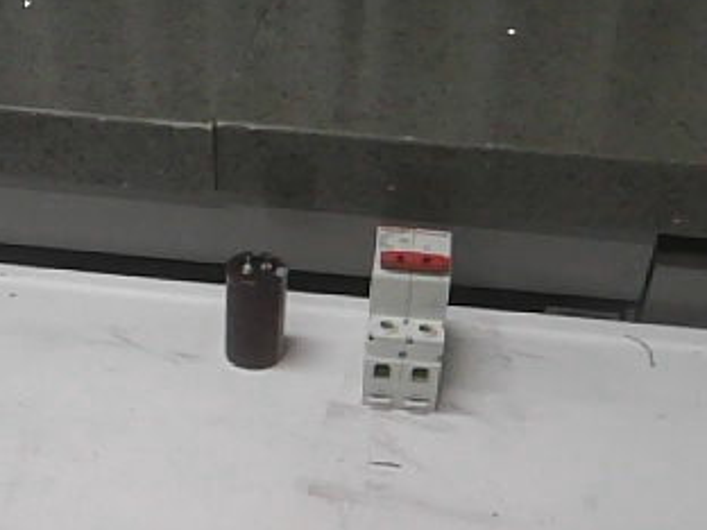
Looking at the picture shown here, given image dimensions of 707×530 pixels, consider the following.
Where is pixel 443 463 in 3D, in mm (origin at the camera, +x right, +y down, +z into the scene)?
(40, 89, 498)

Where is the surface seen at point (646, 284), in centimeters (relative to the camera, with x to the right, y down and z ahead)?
(15.3, 1.1, 60.3)

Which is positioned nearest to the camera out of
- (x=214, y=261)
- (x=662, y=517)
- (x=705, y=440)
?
(x=662, y=517)

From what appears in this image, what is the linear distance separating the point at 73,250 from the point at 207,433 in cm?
16.8

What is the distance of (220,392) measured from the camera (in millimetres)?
529

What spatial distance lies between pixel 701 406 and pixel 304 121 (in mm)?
237

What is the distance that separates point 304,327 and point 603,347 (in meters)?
0.15

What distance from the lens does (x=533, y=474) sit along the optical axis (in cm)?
49.6

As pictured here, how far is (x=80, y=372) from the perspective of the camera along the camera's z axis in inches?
21.05

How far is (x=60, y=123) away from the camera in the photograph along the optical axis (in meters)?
0.56

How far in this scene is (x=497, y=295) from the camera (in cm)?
61.6

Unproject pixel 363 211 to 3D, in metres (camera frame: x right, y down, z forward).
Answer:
(0.005, -0.027, 0.578)

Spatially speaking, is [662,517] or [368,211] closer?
[662,517]

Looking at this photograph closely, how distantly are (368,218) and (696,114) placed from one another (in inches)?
6.92

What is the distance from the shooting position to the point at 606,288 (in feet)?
1.99

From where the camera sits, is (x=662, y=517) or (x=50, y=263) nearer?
(x=662, y=517)

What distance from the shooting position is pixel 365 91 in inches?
23.73

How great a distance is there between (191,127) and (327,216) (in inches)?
3.39

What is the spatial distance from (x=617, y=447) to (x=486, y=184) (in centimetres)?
14.2

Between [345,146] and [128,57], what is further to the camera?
[128,57]

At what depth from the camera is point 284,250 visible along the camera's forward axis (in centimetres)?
60.6

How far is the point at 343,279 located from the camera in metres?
0.61

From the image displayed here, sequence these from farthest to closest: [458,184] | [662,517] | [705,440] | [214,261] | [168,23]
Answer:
1. [168,23]
2. [214,261]
3. [458,184]
4. [705,440]
5. [662,517]
